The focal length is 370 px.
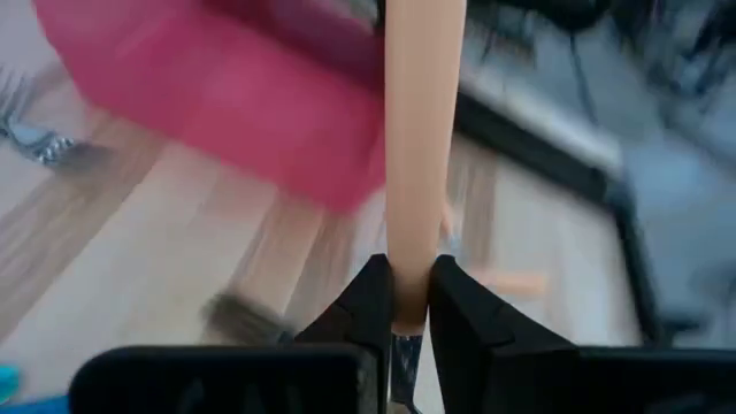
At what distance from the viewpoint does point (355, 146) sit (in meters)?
0.369

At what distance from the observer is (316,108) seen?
1.231 ft

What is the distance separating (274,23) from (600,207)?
1.531 feet

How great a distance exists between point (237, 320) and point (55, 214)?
133 mm

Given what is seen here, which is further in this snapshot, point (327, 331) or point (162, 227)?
point (162, 227)

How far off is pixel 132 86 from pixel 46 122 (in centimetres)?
7.1

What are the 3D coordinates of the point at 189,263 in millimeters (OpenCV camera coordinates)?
(-124, 37, 251)

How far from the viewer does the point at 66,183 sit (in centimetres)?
24.6

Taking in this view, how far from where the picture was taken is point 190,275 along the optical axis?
247mm

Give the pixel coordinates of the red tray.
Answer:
(219, 98)

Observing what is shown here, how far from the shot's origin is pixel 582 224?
0.464m

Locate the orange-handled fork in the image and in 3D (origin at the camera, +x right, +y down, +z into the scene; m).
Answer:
(421, 128), at (0.010, -0.016, 0.075)

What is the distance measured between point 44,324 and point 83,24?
19.5cm

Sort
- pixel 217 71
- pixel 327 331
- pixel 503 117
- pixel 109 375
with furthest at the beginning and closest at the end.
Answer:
pixel 503 117, pixel 217 71, pixel 327 331, pixel 109 375

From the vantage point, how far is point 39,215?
0.229 meters

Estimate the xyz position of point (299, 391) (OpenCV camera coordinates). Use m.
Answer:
(-0.007, 0.017, 0.034)

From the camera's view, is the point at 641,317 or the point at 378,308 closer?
the point at 378,308

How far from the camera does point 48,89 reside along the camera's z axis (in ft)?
0.903

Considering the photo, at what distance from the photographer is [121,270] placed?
0.232m
